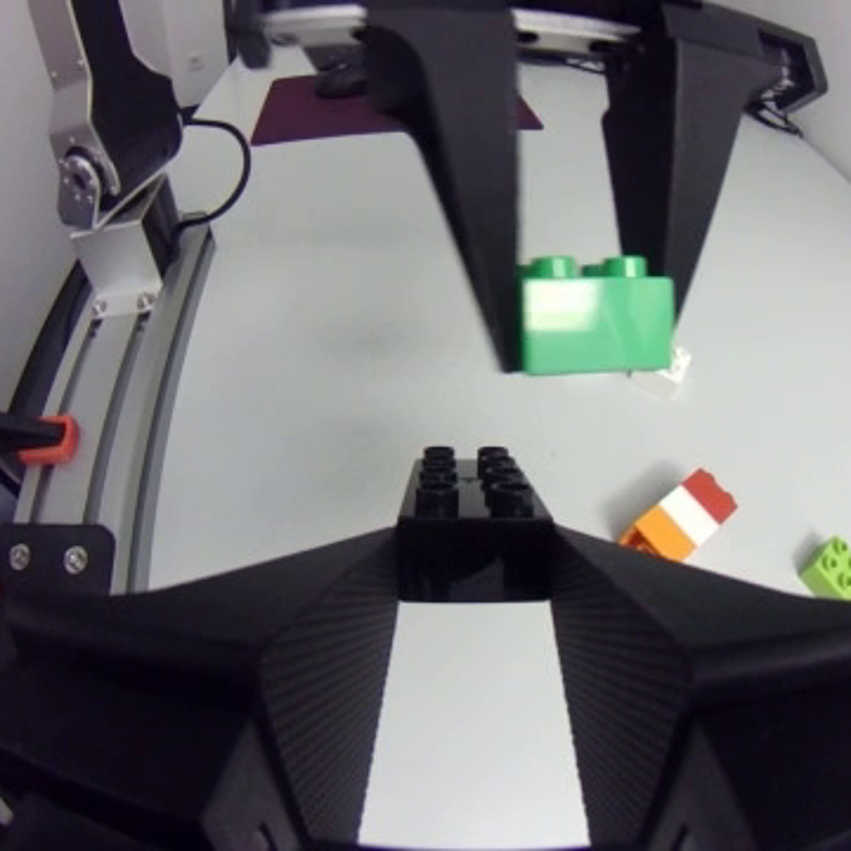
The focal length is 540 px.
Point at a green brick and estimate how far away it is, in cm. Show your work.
Position in the image: (594, 310)
Endpoints: (596, 267), (599, 370)
Apparent size = √((599 − 596)² + (370 − 267)²) = 103 px
Actual size ≈ 2.1 cm
Distance from the camera = focal length × actual size ÷ apparent size = 540 × 2.1 ÷ 103 = 11.0 cm
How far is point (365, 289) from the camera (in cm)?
38.4
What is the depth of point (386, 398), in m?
0.325
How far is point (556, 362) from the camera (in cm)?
10.4
